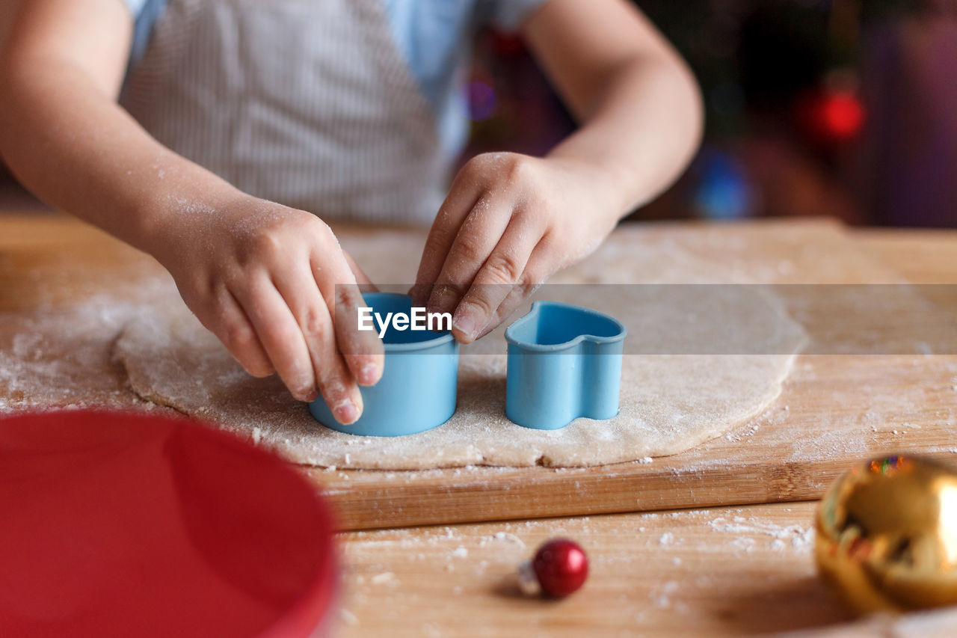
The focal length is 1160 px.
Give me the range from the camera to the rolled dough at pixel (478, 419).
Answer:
44.0cm
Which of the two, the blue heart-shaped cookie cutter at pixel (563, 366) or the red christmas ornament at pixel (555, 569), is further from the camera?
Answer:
The blue heart-shaped cookie cutter
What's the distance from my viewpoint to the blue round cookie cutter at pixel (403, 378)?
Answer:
41.6cm
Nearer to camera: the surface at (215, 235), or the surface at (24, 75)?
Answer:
The surface at (215, 235)
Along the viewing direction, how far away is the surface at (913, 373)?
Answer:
50.4cm
